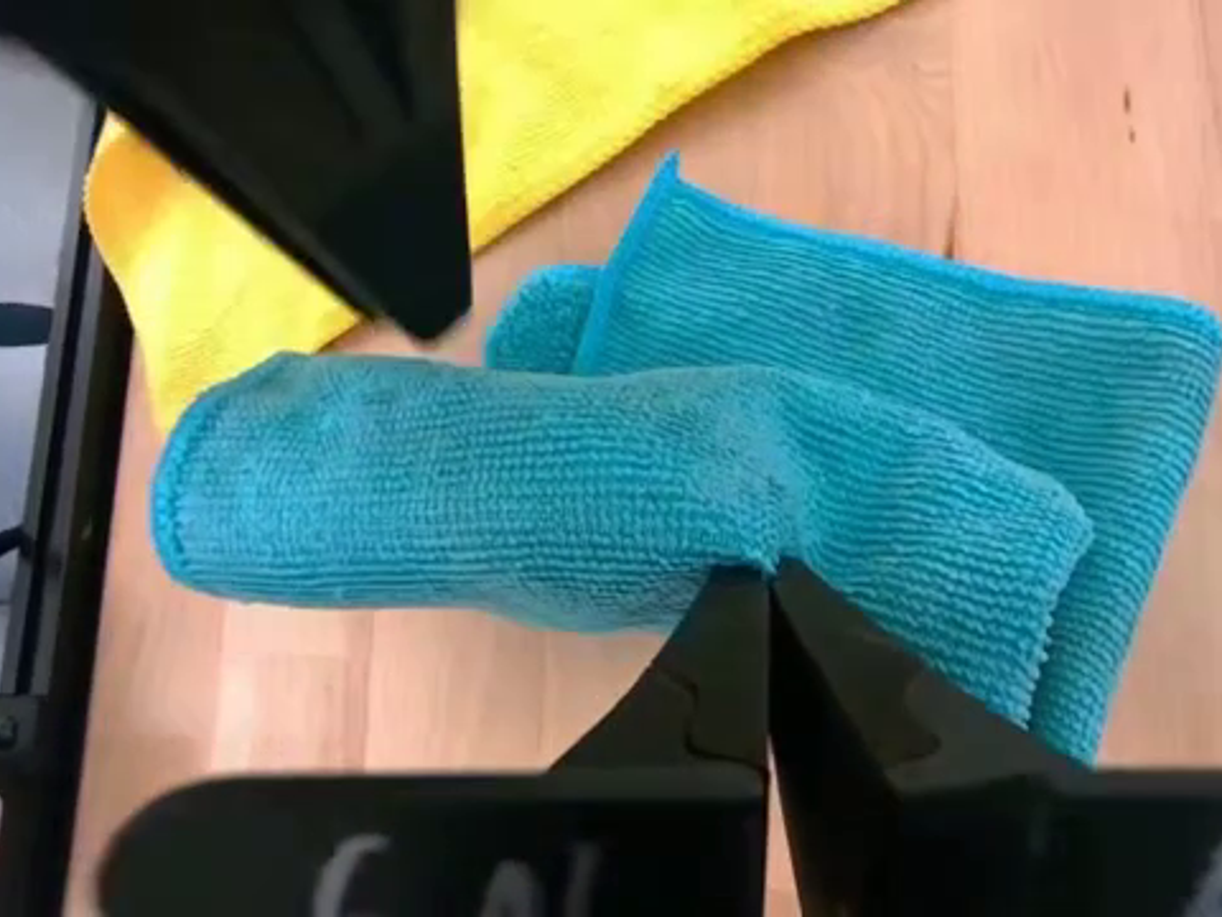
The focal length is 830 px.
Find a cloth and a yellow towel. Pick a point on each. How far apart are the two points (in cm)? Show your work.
Cloth: at (1070, 370), depth: about 14.6 cm
Yellow towel: at (584, 67), depth: about 20.2 cm
Difference across the image: about 12.4 cm
Depth difference = 20.2 - 14.6 = 5.6 cm
Total distance = sqrt(difference across the image^2 + depth difference^2) = sqrt(12.4^2 + 5.6^2) = 13.6 cm
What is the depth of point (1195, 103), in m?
0.163
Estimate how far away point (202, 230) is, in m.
0.230
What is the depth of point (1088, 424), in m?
0.142
